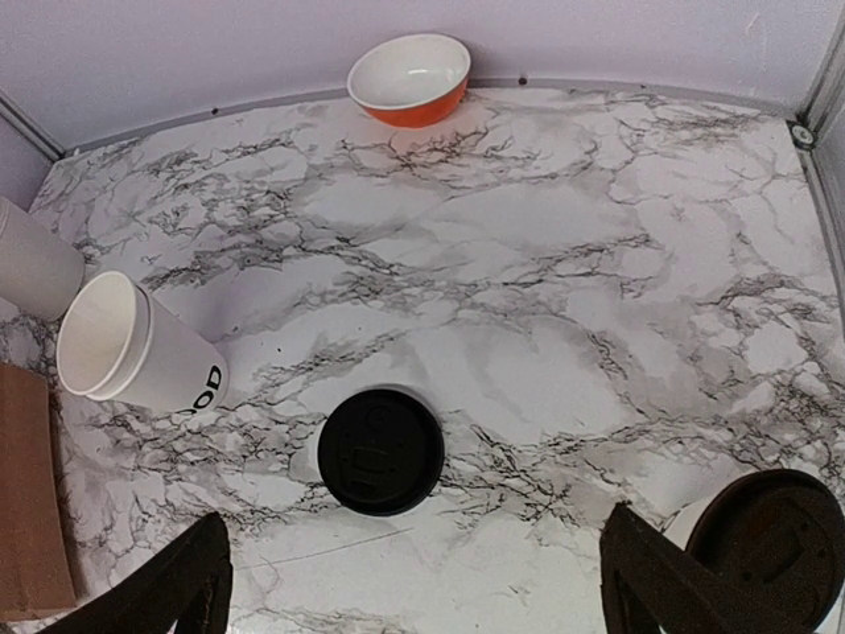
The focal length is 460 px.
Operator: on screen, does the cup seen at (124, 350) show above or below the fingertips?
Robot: Above.
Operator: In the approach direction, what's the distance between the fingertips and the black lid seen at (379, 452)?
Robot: 16.0 centimeters.
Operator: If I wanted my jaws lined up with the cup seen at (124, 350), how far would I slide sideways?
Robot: Left 17.3 centimeters.
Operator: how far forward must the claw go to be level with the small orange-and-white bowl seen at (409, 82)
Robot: 41.7 centimeters.
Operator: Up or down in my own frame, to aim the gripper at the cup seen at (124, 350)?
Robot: Down.
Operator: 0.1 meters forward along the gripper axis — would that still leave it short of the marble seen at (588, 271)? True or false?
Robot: True.
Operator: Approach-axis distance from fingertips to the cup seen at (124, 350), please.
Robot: 14.3 centimeters.
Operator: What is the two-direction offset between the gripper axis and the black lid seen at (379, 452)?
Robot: Left 2.1 centimeters, down 12.2 centimeters.
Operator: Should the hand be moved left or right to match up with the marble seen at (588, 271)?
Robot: Right.
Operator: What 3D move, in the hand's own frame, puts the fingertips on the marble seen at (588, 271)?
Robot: Right 13.3 centimeters, down 2.6 centimeters, forward 24.3 centimeters.
